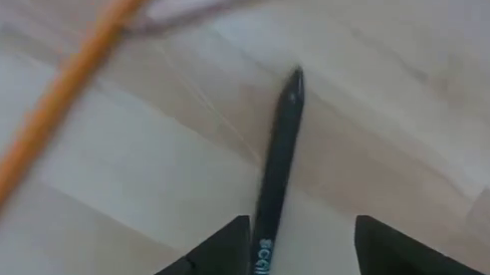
- is the orange pencil seen at (45, 113) left of the jaws
- yep
- would 3.7 cm of forward travel leave the gripper short of the black pen seen at (276, 180)
- nope
- Move the end effector until it points at the black pen seen at (276, 180) — how far in each direction, sideways and vertical? Round it.
- left by 1 cm, up by 1 cm
